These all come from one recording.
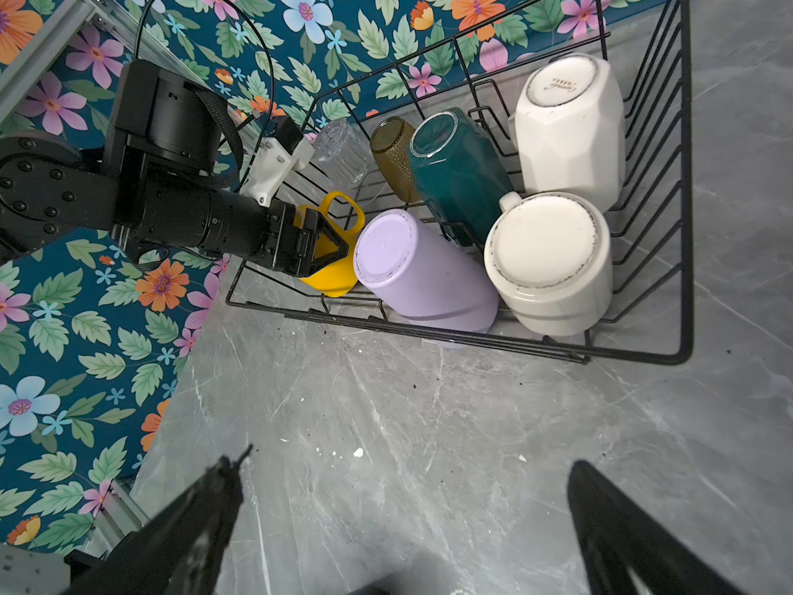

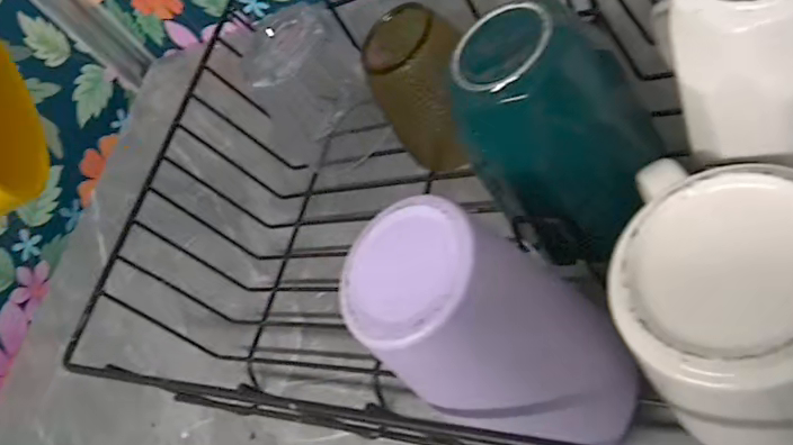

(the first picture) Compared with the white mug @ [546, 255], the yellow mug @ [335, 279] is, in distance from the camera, farther.
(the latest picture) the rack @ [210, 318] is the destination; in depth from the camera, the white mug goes farther
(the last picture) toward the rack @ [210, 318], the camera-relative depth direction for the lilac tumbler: farther
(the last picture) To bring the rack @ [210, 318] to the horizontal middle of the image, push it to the right.
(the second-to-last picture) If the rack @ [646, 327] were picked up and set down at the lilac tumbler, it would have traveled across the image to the left.
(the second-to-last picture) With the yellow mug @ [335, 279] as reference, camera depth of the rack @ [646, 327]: closer.
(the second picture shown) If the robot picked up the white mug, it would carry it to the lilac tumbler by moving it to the left in the frame.
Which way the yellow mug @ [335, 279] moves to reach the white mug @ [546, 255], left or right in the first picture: right.
